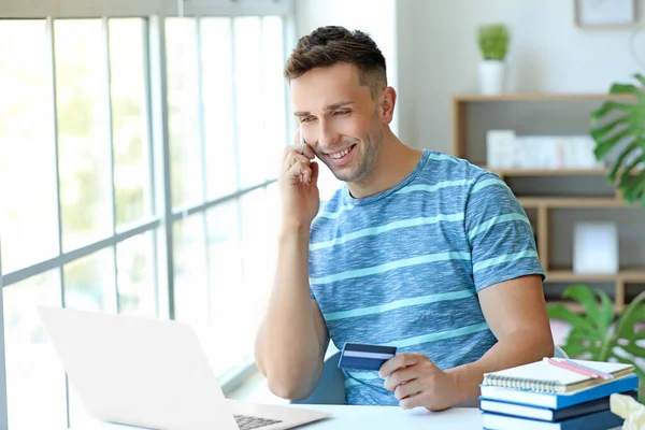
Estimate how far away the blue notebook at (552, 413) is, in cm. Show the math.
Opposite edges: (483, 411), (609, 408)
True size ≈ 18.5 cm
Size in the image = sqrt((609 - 483)^2 + (411 - 408)^2) = 126 px
Focal length ≈ 1510 px
Distance from the camera = focal length * true size / size in the image = 1510 * 18.5 / 126 = 221.7 cm
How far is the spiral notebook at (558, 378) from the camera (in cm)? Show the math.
Opposite edges: (482, 384), (634, 367)
True size ≈ 22.7 cm
Size in the image = sqrt((634 - 482)^2 + (384 - 367)^2) = 153 px
Distance from the camera = focal length * true size / size in the image = 1510 * 22.7 / 153 = 224.0 cm
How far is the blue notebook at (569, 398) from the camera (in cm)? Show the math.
Opposite edges: (481, 400), (638, 388)
True size ≈ 23.2 cm
Size in the image = sqrt((638 - 481)^2 + (400 - 388)^2) = 157 px
Distance from the camera = focal length * true size / size in the image = 1510 * 23.2 / 157 = 223.1 cm
